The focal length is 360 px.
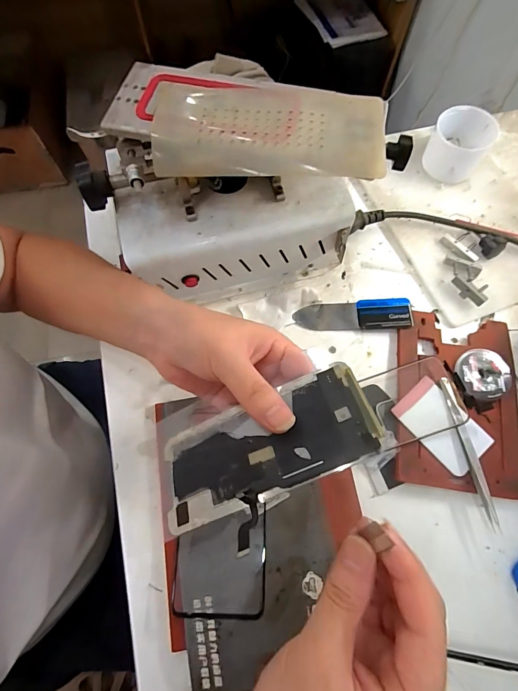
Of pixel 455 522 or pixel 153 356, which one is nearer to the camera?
pixel 153 356

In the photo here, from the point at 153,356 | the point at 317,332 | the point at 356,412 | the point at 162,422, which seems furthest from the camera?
the point at 317,332

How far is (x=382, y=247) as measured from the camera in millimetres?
407

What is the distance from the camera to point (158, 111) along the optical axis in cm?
27.1

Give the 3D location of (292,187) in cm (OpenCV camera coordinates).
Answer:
(3.1, -14.7, 33.3)

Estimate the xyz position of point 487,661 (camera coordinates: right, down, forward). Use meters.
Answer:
(0.171, 0.236, 0.268)

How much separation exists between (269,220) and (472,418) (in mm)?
256

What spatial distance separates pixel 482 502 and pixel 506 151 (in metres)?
0.418

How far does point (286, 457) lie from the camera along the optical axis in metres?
0.208

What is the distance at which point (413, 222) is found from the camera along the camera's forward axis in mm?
405

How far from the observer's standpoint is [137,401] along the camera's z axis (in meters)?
0.350

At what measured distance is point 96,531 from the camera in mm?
397

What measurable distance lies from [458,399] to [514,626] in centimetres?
18.1

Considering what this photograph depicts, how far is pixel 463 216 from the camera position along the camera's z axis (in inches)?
16.09

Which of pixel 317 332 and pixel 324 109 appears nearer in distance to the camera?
pixel 324 109

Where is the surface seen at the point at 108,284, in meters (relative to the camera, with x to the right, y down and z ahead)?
(-0.125, -0.050, 0.295)

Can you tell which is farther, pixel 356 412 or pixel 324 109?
pixel 324 109

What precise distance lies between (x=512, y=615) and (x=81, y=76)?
6.329 ft

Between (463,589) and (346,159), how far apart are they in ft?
1.149

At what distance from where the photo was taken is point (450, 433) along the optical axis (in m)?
0.319

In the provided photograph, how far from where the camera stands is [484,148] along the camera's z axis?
381mm

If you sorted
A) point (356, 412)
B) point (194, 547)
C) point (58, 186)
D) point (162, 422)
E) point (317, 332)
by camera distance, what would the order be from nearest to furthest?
point (356, 412) < point (194, 547) < point (162, 422) < point (317, 332) < point (58, 186)

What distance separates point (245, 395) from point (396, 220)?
30.6cm
